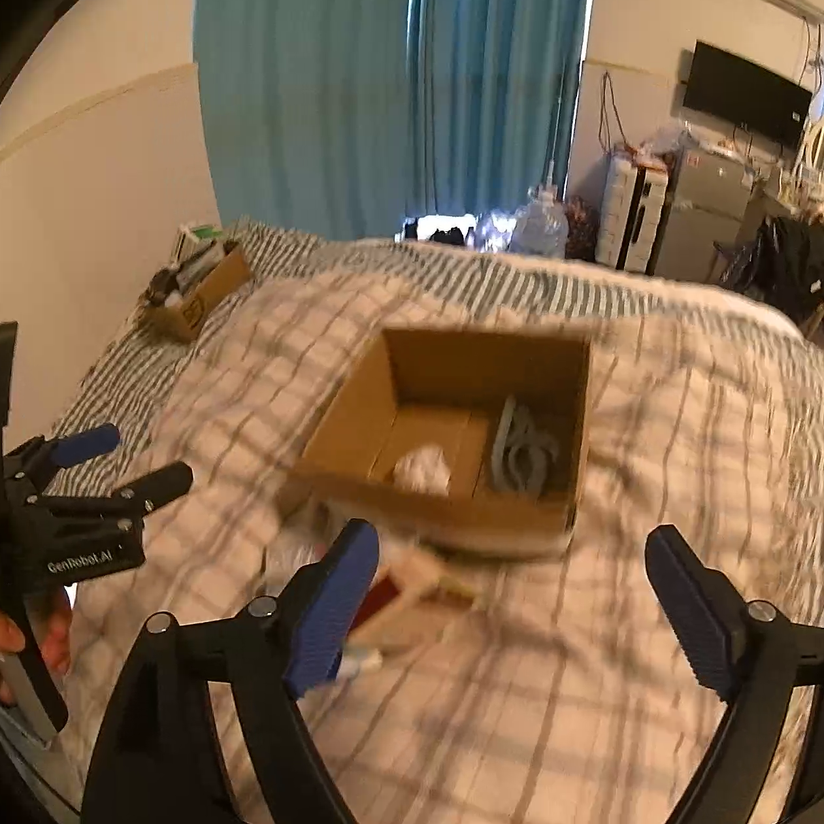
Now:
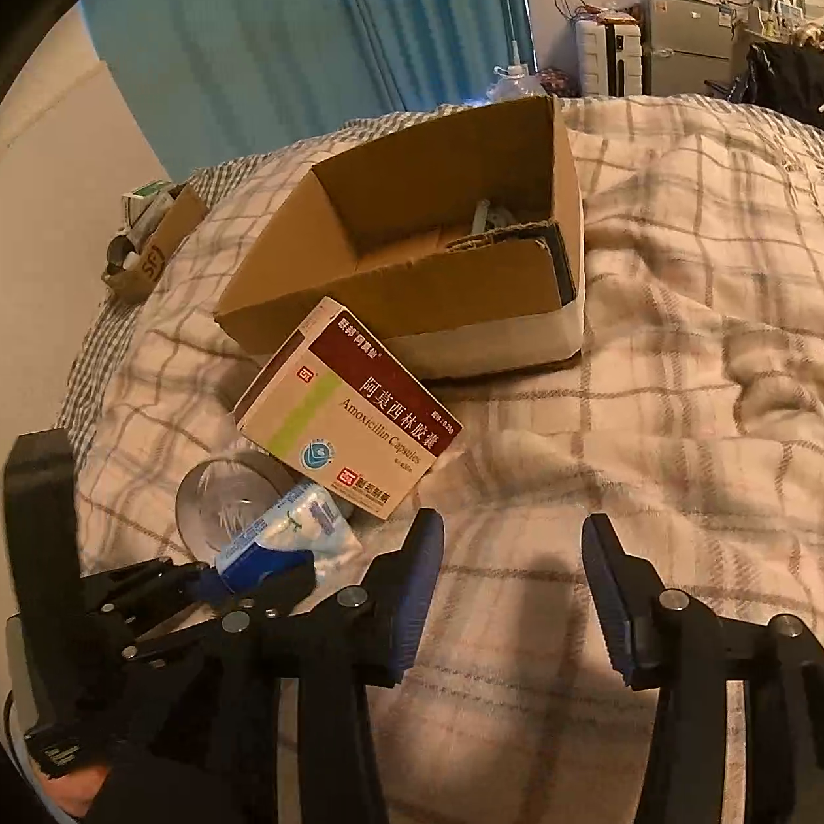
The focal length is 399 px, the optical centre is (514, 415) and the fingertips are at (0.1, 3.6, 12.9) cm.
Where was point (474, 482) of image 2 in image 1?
[485, 630]
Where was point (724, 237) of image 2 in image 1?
[684, 468]
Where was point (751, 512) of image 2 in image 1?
[651, 672]
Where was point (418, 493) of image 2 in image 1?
[444, 628]
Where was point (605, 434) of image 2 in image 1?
[571, 613]
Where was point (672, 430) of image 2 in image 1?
[613, 615]
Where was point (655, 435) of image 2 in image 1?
[601, 617]
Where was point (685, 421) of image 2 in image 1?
[622, 610]
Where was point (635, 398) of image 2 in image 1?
[593, 590]
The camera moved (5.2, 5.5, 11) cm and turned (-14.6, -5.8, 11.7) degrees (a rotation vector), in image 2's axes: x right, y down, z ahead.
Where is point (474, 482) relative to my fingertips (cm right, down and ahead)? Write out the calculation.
Match in image 1: (485, 630)
Lens distortion: large, but it mostly cancels out here
Without the rotation = (485, 630) rotated by (14.6, 5.8, -11.7) degrees = (557, 511)
Disparity in x = 557 − 474 = 83 px
Pixels from centre = 557 − 514 = 43 px
Depth = (focal length × move right − pixels from centre × move ahead) ÷ disparity = (399 × 5.2 − 43 × 11) ÷ 83 = (2074.8 − 473) ÷ 83 = 1601.8 ÷ 83 = 19.3 cm
Right of the camera = (x − centre x) × depth ÷ focal length = (474 − 514) × 19.3 ÷ 399 = -1.9 cm
Down from the camera = (y − centre y) × depth ÷ focal length = (482 − 415) × 19.3 ÷ 399 = 3.2 cm
Offset = (right, down, depth) − fingertips = (-1.9, 3.2, 19.3) − (0.1, 3.6, 12.9) = (-2.0, -0.4, 6.4) cm
Would closing now pinch that exact spot? no
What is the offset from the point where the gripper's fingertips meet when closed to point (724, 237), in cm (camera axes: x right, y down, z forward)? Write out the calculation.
Match in image 1: (684, 468)
Lens distortion: too large to triangulate
Estimated depth ≈ 24.9 cm
Right of the camera ≈ 15.8 cm
Down from the camera ≈ -13.4 cm
Offset = (right, down, depth) − fingertips = (15.8, -13.4, 24.9) − (0.1, 3.6, 12.9) = (15.7, -17.0, 12.0) cm
Would closing now pinch that exact spot? no
